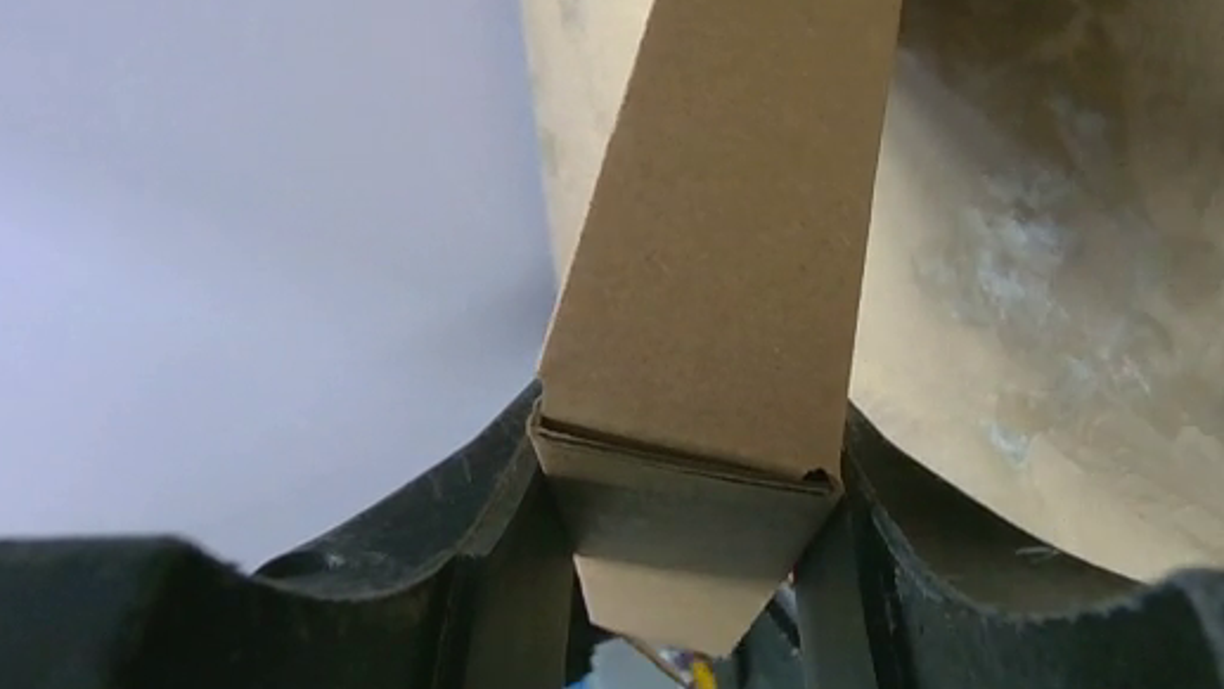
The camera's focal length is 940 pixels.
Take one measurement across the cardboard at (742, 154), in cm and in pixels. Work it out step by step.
True span ≈ 3.3 cm
Edges: (611, 137), (874, 172)
Span in the image = √((874 − 611)² + (172 − 137)²) = 265 px
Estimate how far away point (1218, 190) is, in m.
0.196
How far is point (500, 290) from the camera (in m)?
0.811
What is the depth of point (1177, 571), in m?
0.064
